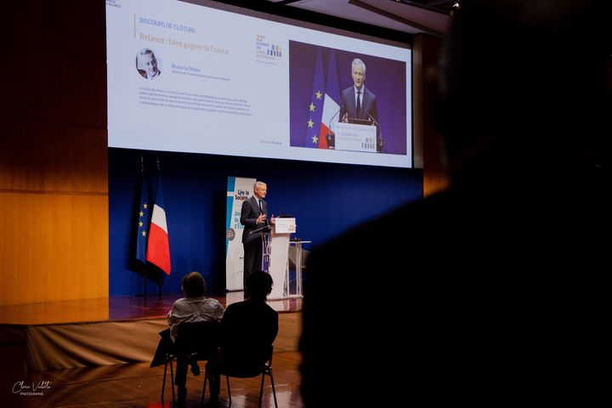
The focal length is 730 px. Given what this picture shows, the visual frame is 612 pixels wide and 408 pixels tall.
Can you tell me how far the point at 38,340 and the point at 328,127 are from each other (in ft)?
18.6

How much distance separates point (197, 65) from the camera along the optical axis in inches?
359

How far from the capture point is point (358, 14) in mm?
10789

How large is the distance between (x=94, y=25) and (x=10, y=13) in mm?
933

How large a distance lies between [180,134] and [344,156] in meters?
2.71

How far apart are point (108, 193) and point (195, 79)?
1.77 m

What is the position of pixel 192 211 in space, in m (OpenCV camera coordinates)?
(-1.54, 0.10, 9.88)

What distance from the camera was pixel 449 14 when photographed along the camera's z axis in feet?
34.5

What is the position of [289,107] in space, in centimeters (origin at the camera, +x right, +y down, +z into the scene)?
(-23, -134, 1009)

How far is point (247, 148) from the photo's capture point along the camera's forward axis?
9.61 metres

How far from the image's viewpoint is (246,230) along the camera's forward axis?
27.9 ft

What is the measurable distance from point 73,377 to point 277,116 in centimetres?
511

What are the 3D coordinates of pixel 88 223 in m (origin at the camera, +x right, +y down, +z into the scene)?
(-2.53, 0.23, 8.46)

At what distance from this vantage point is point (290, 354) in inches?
275

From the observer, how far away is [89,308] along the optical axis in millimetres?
7258

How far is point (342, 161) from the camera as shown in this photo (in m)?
10.6

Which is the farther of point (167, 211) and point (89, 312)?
point (167, 211)

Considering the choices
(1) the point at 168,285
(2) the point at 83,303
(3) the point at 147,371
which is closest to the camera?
(3) the point at 147,371

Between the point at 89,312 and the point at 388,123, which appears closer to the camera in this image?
the point at 89,312

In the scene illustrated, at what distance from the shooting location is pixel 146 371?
6.08 m

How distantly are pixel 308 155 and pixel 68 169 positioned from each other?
3.39 metres

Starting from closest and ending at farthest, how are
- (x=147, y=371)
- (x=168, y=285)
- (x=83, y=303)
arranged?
1. (x=147, y=371)
2. (x=83, y=303)
3. (x=168, y=285)
